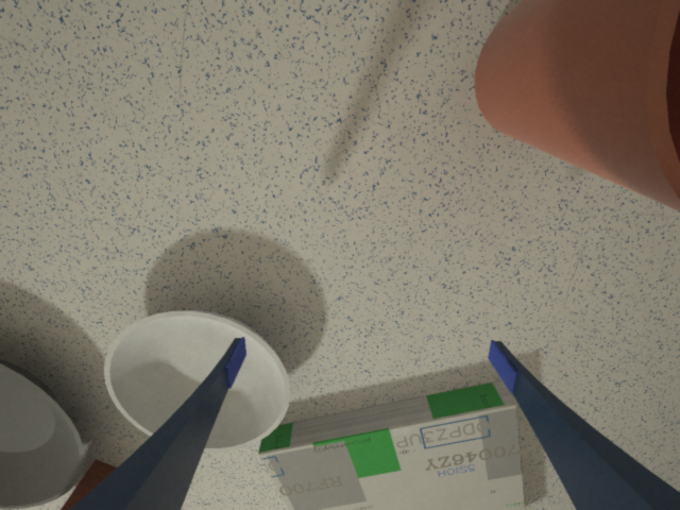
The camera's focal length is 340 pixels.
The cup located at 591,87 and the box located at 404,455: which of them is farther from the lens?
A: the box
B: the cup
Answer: A
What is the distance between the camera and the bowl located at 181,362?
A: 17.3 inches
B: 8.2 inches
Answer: B
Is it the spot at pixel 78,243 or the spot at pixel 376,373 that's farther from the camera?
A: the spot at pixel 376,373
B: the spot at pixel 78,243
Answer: A
